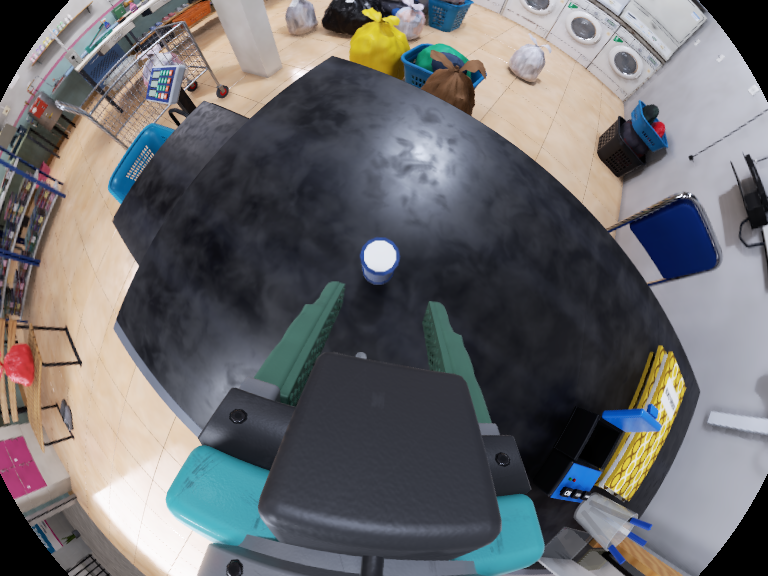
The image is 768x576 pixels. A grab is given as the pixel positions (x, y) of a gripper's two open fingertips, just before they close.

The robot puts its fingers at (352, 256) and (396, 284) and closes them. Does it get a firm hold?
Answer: Yes

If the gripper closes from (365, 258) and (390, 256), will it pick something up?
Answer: No

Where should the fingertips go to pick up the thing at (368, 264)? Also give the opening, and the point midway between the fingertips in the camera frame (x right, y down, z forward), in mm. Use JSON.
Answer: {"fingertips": [[350, 265], [406, 263]], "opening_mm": 51, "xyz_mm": [-5, -21, 233]}

